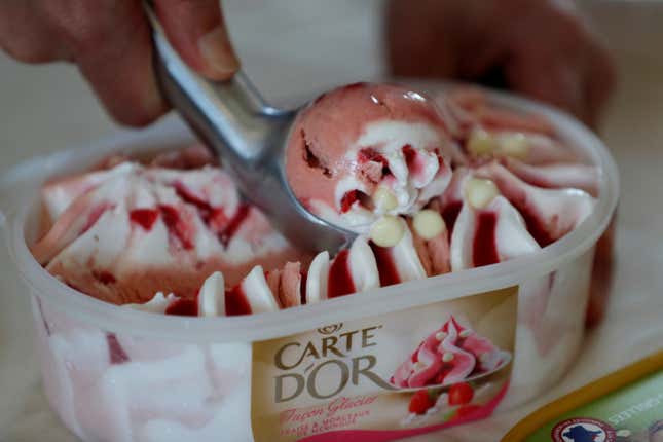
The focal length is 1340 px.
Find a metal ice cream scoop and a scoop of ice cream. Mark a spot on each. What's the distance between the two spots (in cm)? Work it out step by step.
Metal ice cream scoop: at (245, 142), depth: about 42.3 cm
Scoop of ice cream: at (368, 153), depth: about 39.2 cm
Difference across the image: about 3.8 cm
Depth difference = 42.3 - 39.2 = 3.1 cm
Total distance = sqrt(difference across the image^2 + depth difference^2) = sqrt(3.8^2 + 3.1^2) = 4.9 cm
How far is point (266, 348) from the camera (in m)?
0.374
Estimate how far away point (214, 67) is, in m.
0.426
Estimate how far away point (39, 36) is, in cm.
43.7
